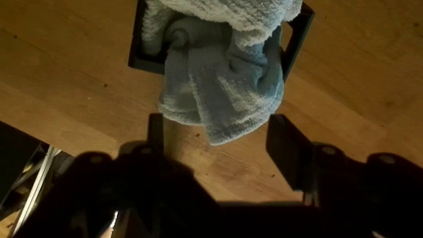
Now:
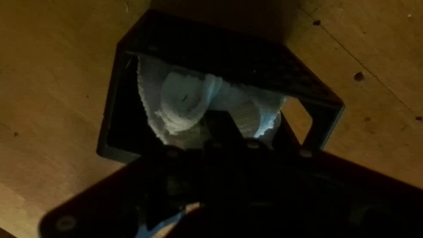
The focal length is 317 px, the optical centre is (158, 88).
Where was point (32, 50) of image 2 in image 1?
[114, 9]
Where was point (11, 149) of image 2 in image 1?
[102, 98]
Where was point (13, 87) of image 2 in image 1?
[100, 44]
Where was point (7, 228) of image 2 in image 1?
hidden
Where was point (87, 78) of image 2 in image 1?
hidden
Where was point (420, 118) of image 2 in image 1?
out of view
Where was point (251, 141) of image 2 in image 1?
on the gripper
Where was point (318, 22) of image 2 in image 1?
out of view
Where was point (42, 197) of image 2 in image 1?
[131, 137]
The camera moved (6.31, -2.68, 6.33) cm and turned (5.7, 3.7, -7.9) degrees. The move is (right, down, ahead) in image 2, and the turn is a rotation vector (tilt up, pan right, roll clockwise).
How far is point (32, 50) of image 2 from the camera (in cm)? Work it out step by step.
In image 1: (114, 9)
Lens distortion: small
With the camera's turn undone = (114, 9) rotated by (-5.7, -3.7, 7.9) degrees = (103, 34)
Shift in x = 103 − 32 = 71 px
Pixels from centre = 103 − 158 = -55 px
Depth = (focal length × move right − pixels from centre × move ahead) ÷ shift = (317 × 6.31 − (-55) × 6.33) ÷ 71 = (2000.27 − (-348.15)) ÷ 71 = 2348.42 ÷ 71 = 33.1 cm
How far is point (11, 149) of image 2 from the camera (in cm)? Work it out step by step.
In image 1: (102, 98)
Lens distortion: small
With the camera's turn undone = (102, 98) rotated by (-5.7, -3.7, 7.9) degrees = (77, 121)
Shift in x = 77 − 11 = 66 px
Pixels from centre = 77 − 158 = -81 px
Depth = (focal length × move right − pixels from centre × move ahead) ÷ shift = (317 × 6.31 − (-81) × 6.33) ÷ 66 = (2000.27 − (-512.73)) ÷ 66 = 2513 ÷ 66 = 38.1 cm
